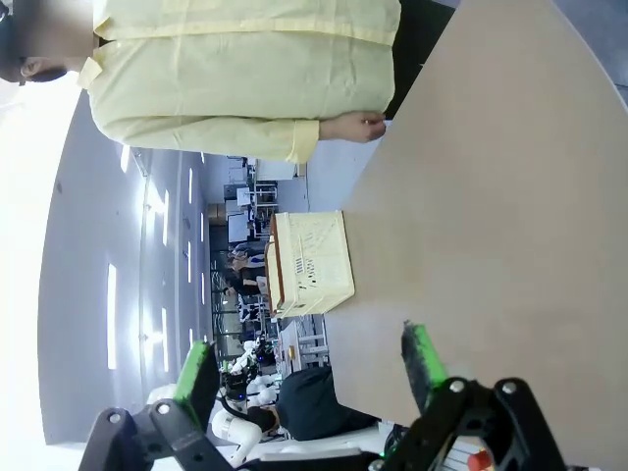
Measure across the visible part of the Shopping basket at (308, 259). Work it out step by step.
Physical span ≈ 19.5 cm
Edges: (281, 265), (351, 262)
Apparent span = √((351 - 281)² + (265 - 262)²) = 70 px
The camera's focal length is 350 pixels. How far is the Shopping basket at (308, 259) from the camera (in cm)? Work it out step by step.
Distance from the camera = focal length × physical span / apparent span = 350 × 19.5 / 70 = 97.5 cm
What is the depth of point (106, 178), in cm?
326.5
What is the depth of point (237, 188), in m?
5.529
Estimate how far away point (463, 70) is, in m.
0.424
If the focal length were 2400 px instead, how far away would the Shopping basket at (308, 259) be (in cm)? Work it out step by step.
Distance from the camera = focal length × physical span / apparent span = 2400 × 19.5 / 70 = 668.6 cm
